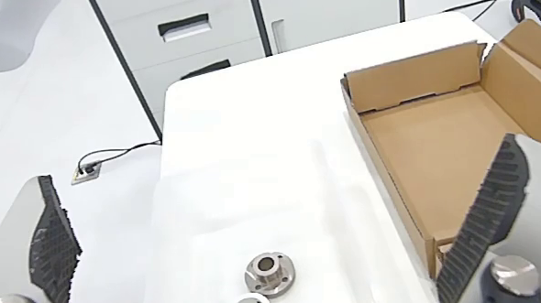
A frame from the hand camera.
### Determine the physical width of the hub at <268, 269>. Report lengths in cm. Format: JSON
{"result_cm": 5.1}

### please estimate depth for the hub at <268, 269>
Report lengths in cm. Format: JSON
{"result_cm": 48.4}

